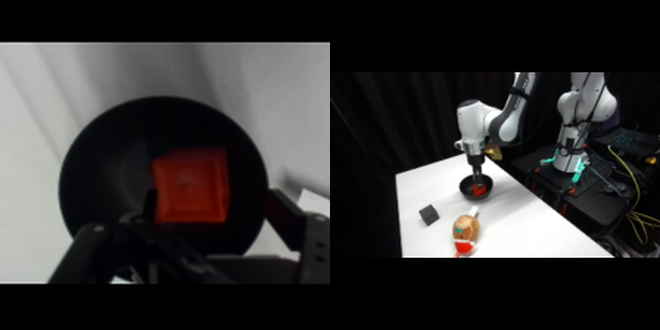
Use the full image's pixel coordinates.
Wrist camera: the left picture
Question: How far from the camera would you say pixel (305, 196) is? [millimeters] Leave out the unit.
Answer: 212

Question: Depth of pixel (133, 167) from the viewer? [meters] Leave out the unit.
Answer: 0.248

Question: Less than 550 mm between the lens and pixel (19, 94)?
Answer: Yes.

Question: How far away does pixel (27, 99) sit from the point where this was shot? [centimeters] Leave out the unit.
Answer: 23.6

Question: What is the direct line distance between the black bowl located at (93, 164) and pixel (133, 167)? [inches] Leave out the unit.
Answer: 1.8

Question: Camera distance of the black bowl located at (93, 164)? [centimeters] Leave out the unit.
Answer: 21.9

